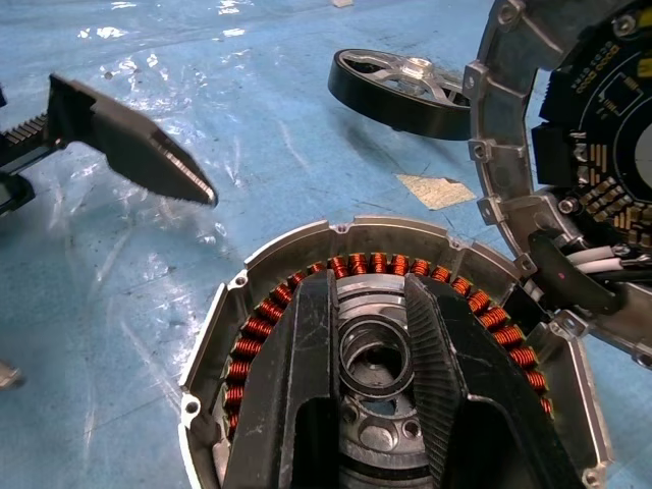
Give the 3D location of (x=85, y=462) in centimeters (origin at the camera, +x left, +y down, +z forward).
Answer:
(6.4, 5.9, 10.7)

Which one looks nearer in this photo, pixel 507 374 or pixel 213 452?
pixel 507 374

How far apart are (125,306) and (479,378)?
4.77 inches

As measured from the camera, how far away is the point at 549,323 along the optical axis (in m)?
0.102

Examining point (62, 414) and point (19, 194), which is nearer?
point (62, 414)

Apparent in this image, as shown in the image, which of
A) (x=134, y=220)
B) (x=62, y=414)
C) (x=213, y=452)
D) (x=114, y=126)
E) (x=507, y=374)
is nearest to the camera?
(x=507, y=374)

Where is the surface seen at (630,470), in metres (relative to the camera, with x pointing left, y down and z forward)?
(-0.083, 0.061, 0.108)

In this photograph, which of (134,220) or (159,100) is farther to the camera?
(159,100)

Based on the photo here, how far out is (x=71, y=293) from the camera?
0.143 metres

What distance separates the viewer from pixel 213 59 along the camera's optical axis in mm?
266

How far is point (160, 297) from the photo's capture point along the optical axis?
0.143 meters

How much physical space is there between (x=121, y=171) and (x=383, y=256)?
0.102 m

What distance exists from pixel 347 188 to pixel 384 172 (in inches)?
0.84

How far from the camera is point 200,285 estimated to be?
147 millimetres

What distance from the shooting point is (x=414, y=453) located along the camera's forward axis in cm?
8.1

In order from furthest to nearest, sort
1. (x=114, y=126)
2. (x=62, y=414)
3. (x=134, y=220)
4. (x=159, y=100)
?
(x=159, y=100)
(x=134, y=220)
(x=114, y=126)
(x=62, y=414)

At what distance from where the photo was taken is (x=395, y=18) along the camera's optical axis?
1.067 ft

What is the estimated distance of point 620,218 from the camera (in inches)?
3.24

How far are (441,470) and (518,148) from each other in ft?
0.232

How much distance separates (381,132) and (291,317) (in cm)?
15.6

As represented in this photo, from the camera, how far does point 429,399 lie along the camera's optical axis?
0.072 m

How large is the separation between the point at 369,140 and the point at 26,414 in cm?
17.6

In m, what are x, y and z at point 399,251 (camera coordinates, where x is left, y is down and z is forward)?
(-0.024, 0.002, 0.124)
